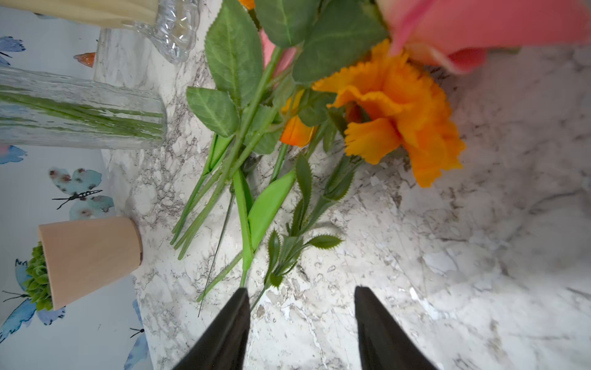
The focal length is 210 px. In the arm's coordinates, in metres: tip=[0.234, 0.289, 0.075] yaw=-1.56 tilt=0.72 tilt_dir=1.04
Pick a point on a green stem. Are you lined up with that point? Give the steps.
Green stem: pixel (280, 156)
Going straight down, the gripper lands at: (354, 250)
Gap right in the image ≈ -0.053 m
Gap up in the image ≈ 0.063 m
Image right, in the arm's axes = (cos(yaw), sin(yaw)) = (cos(-1.56), sin(-1.56)) = (0.011, -1.000)
Image up, in the arm's axes = (-sin(yaw), cos(yaw)) = (1.000, 0.011)
Move = gap right × image right + gap up × image up = -0.053 × (0.011, -1.000) + 0.063 × (1.000, 0.011) = (0.062, 0.054) m
New position = tip + move = (0.234, 0.289) + (0.062, 0.054) = (0.296, 0.343) m
Length of the move = √(0.062² + 0.054²) = 0.082 m
Lined up (within 0.02 m)? 0.082 ≥ 0.02, so no
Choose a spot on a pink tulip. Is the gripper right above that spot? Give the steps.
Pink tulip: pixel (448, 31)
Going straight down, the gripper lands at: (354, 250)
Gap right in the image ≈ 0.049 m
Gap up in the image ≈ 0.095 m
Image right, in the arm's axes = (cos(yaw), sin(yaw)) = (cos(-1.56), sin(-1.56)) = (0.011, -1.000)
Image up, in the arm's axes = (-sin(yaw), cos(yaw)) = (1.000, 0.011)
Move = gap right × image right + gap up × image up = 0.049 × (0.011, -1.000) + 0.095 × (1.000, 0.011) = (0.096, -0.048) m
New position = tip + move = (0.234, 0.289) + (0.096, -0.048) = (0.330, 0.241) m
Length of the move = √(0.096² + (-0.048)²) = 0.107 m
Lined up (within 0.02 m)? 0.107 ≥ 0.02, so no
